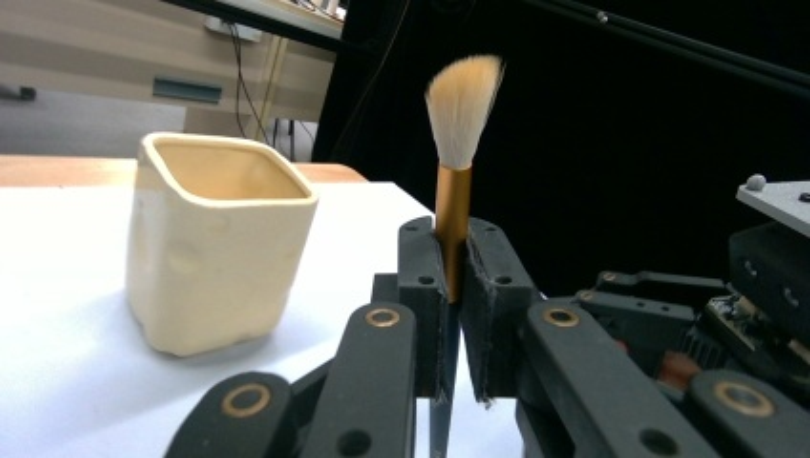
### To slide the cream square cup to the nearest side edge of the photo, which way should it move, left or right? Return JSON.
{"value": "left"}

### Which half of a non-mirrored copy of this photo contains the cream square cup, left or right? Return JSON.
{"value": "left"}

